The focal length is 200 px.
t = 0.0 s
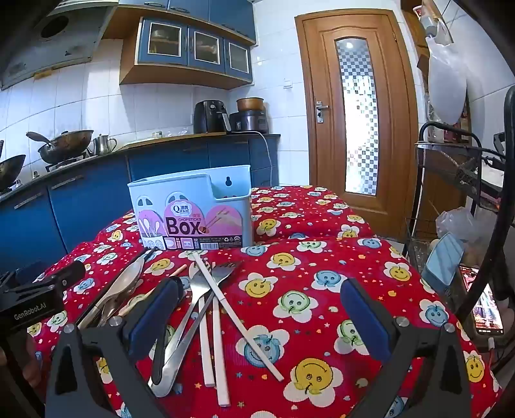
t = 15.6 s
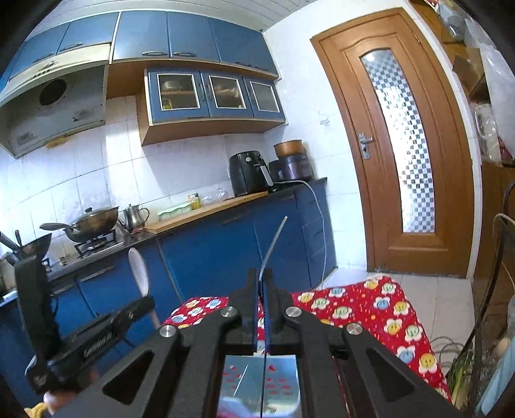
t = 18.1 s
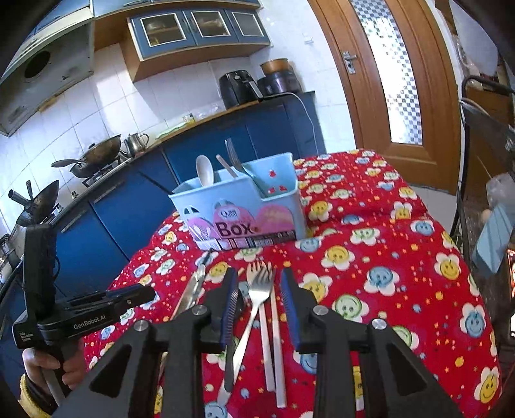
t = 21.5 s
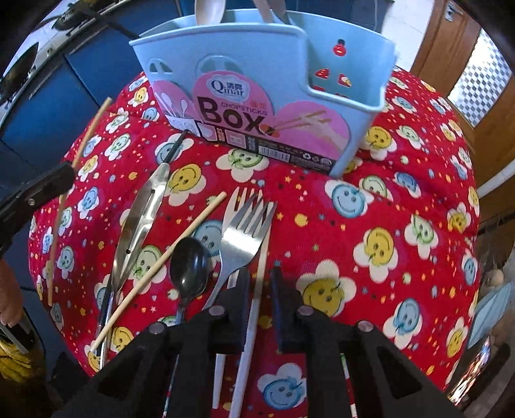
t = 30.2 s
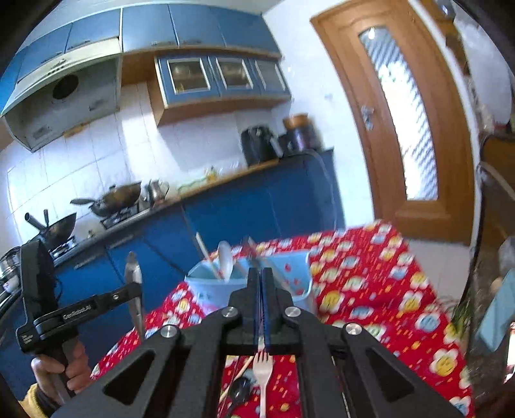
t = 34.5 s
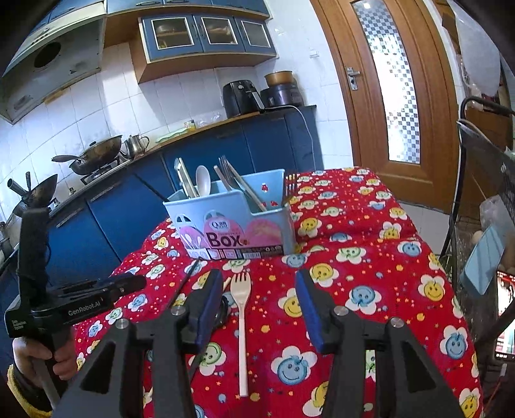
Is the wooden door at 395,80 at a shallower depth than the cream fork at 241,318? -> No
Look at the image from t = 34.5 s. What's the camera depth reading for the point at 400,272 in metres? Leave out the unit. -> 0.18
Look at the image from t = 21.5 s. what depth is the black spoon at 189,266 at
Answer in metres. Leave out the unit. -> 0.12
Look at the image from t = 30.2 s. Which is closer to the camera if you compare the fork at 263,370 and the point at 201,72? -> fork at 263,370
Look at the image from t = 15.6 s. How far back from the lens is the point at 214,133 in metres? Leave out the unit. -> 1.36
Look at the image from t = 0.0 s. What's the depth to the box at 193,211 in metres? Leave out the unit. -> 0.26
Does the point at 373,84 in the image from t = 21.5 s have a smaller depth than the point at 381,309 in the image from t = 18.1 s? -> Yes
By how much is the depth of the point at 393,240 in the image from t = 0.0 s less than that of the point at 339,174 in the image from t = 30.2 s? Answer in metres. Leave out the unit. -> 0.20
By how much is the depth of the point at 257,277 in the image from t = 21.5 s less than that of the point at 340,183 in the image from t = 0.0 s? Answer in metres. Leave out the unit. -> 1.31
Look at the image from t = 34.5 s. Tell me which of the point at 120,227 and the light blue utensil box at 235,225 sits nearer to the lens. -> light blue utensil box at 235,225
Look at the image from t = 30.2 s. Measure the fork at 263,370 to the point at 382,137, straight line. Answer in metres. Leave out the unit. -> 1.48
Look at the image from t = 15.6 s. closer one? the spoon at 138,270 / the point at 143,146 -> spoon at 138,270
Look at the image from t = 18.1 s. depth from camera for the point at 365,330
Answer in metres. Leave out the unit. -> 0.07
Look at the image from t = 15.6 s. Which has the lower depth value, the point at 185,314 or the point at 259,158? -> point at 185,314
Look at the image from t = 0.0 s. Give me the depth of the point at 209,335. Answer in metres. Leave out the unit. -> 0.14
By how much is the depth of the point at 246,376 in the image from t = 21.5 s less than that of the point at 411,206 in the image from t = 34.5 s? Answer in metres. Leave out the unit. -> 1.06
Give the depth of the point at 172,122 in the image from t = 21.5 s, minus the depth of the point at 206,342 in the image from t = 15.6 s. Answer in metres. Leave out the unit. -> 0.11
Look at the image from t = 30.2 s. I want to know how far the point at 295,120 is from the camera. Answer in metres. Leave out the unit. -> 1.35
